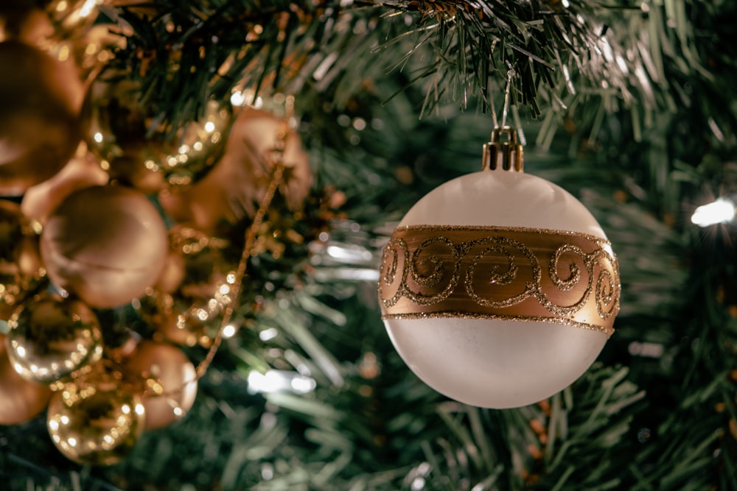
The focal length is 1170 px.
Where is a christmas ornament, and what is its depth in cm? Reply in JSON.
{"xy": [498, 284], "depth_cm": 28.4}
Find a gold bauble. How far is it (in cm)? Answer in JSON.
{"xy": [149, 138], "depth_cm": 34.5}
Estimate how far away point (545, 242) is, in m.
0.287
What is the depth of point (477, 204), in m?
0.291
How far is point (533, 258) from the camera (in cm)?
28.5
